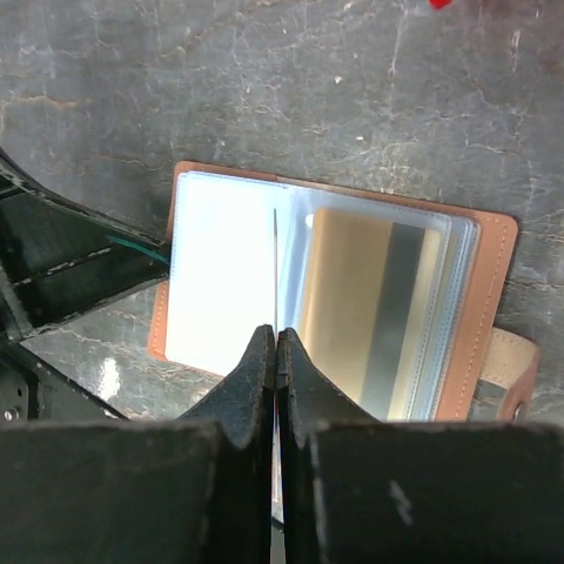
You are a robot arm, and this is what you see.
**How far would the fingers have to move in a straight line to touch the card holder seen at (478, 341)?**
The card holder seen at (478, 341) sits 0.080 m from the gripper's fingertips.

